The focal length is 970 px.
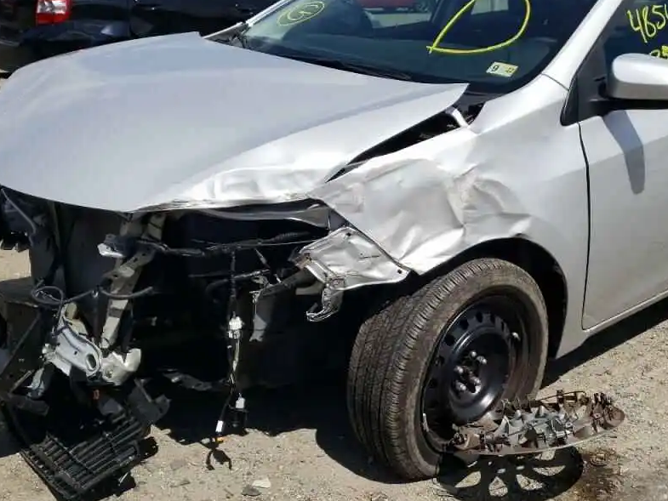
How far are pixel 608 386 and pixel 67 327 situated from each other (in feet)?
7.30

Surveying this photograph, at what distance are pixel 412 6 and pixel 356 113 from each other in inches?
45.6

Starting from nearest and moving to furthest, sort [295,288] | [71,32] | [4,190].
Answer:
[295,288] < [4,190] < [71,32]

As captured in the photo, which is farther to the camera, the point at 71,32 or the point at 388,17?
the point at 71,32

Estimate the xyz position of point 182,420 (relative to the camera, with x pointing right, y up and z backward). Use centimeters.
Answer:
(-57, -64, -374)

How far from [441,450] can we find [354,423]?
1.07 feet

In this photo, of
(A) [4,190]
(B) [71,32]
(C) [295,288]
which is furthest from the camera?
(B) [71,32]

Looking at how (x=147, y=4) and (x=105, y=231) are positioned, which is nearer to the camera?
(x=105, y=231)

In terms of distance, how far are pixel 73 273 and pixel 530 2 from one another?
6.41 ft

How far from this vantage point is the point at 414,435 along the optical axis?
10.4ft

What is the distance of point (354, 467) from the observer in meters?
3.43

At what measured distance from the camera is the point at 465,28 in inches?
145

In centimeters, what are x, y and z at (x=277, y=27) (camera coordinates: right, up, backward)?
(-25, 98, -427)

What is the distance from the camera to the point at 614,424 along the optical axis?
122 inches

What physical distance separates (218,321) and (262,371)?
21cm

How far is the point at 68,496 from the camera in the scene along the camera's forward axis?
314cm

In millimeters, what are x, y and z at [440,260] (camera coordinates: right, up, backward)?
(326, -31, -2959)

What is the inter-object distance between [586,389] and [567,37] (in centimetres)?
147

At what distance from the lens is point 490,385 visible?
11.1ft

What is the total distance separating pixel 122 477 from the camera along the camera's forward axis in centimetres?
323

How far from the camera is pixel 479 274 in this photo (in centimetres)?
310

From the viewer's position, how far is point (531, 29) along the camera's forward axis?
3543mm
